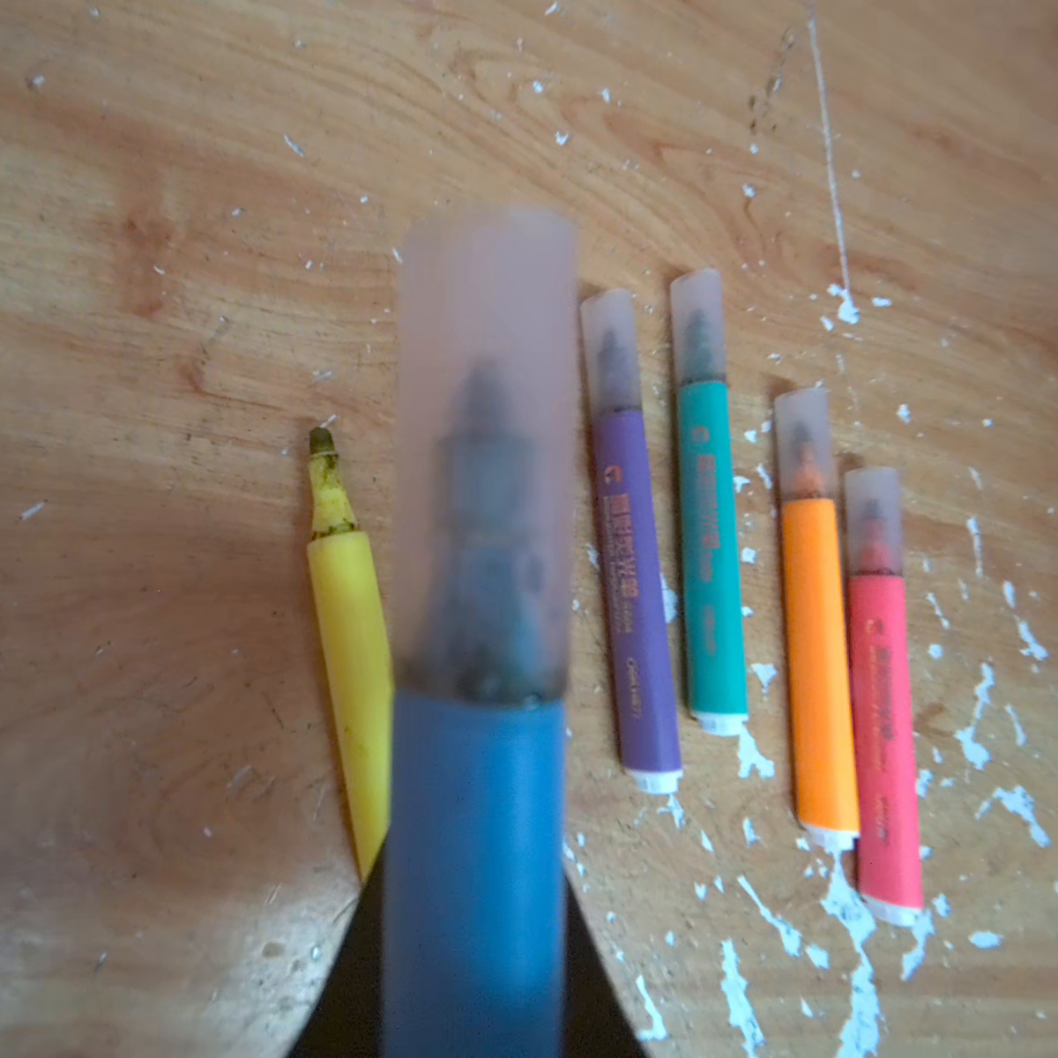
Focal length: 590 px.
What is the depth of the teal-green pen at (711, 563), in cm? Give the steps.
Real span ≈ 13.4 cm
Opposite edges: (698, 272), (719, 734)
Apparent span = sqrt((719 - 698)^2 + (734 - 272)^2) = 462 px
Depth = focal length * real span / apparent span = 590 * 13.4 / 462 = 17.1 cm
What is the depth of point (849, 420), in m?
0.222
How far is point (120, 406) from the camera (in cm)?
14.1
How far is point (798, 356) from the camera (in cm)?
21.9
